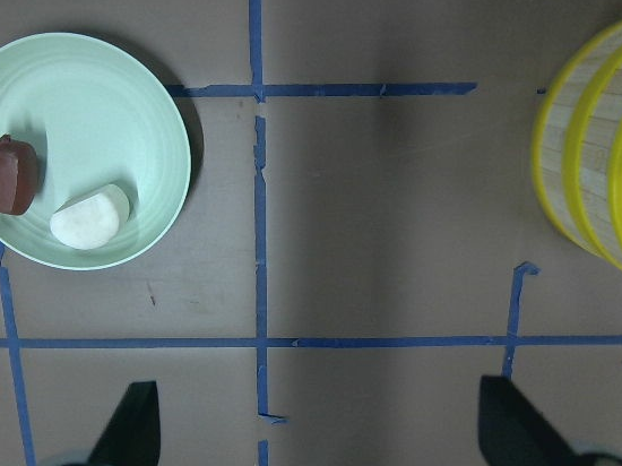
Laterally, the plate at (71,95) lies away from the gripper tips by 19 cm left.
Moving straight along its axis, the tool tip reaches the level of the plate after 30 cm.
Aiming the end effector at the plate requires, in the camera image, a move up.
